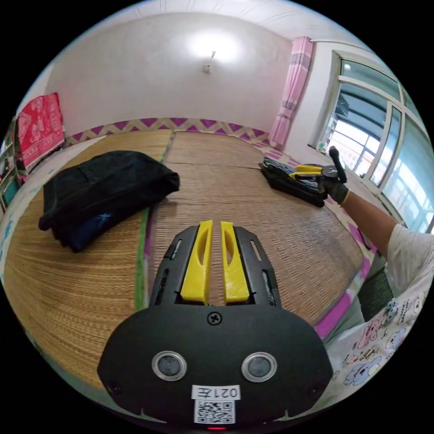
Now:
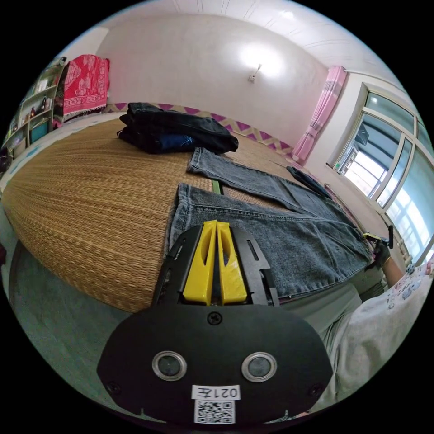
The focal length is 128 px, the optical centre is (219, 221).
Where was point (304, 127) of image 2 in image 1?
[277, 108]
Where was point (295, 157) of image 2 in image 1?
[272, 143]
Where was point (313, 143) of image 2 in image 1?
[289, 124]
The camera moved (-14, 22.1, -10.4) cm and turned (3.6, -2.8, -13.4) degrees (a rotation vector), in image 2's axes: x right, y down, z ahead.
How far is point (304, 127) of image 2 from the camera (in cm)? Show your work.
Match in image 1: (277, 108)
Lens distortion: too large to triangulate
Depth by eye ≈ 154.4 cm
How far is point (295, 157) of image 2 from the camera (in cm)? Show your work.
Match in image 1: (272, 143)
Lens distortion: too large to triangulate
Depth by eye ≈ 184.5 cm
